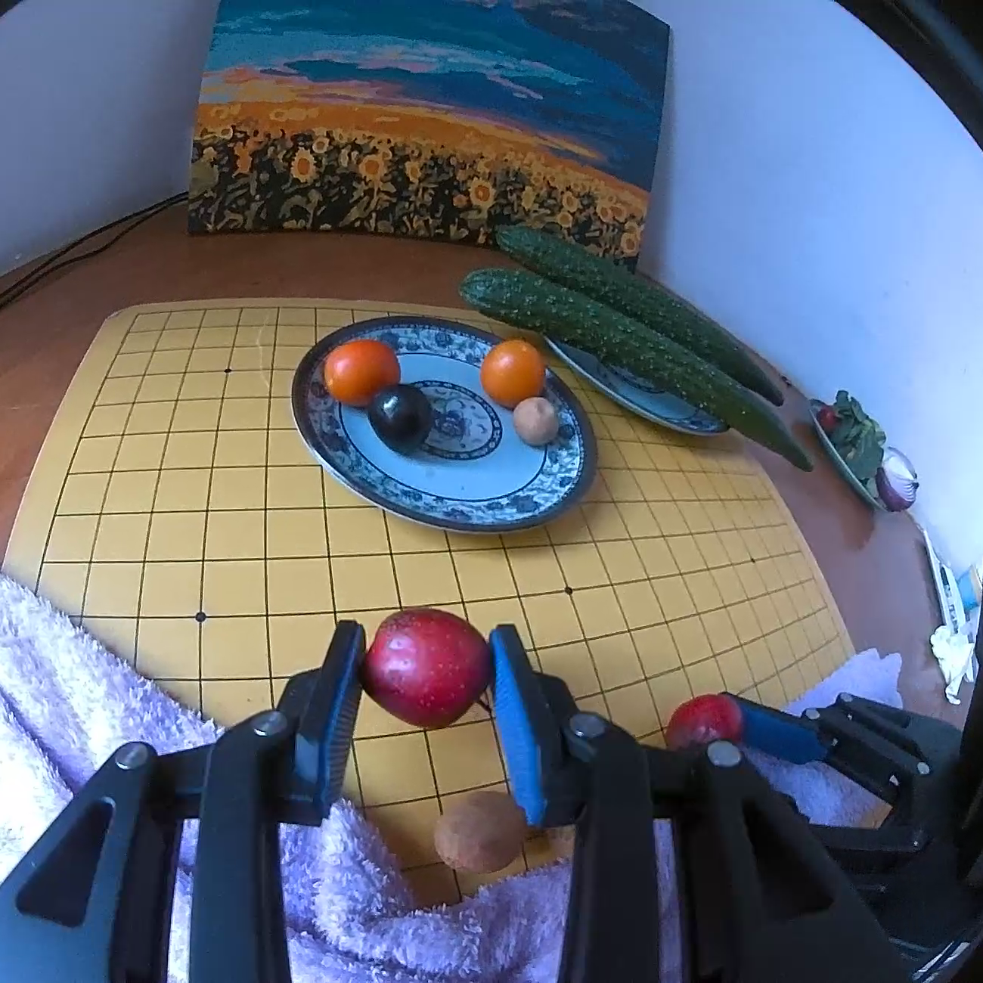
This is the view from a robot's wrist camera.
Prompt: To land on the sunflower painting, should the blue-and-white plate at column 472, row 479 move up or down on screen?
Response: up

Prompt: Work out the camera-relative left/right, up/down and forward/back move that takes the red apple at column 426, row 667 to the spot where the sunflower painting at column 401, row 117 is.
Response: 1 in to the left, 16 in up and 8 in forward

Prompt: I'm curious, is the red apple narrower than 2.6 in? Yes or no?
Response: yes

Prompt: In the photo, does the yellow grid board at column 178, row 516 lie right or left of the sunflower painting?
Response: left

